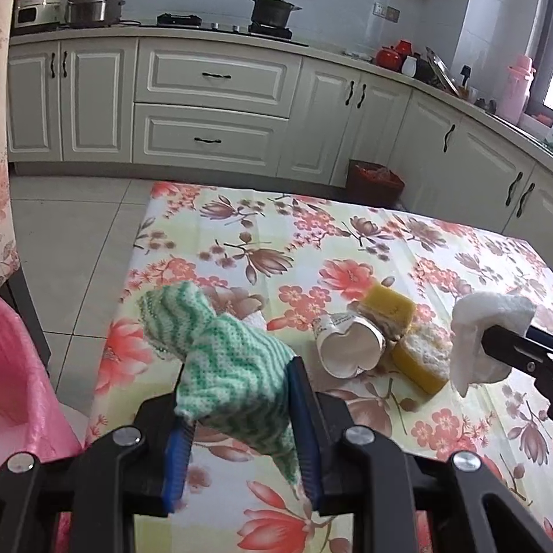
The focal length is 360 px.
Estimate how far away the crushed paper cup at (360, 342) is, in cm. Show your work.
Physical span ~ 5.7 cm
Edges: (317, 350), (385, 339)
Apparent span = sqrt((385 - 317)**2 + (350 - 339)**2) = 69 px
Depth = focal length * physical span / apparent span = 360 * 5.7 / 69 = 29.7 cm
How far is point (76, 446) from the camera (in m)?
0.221
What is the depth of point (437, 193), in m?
1.350
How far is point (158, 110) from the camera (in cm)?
152.3
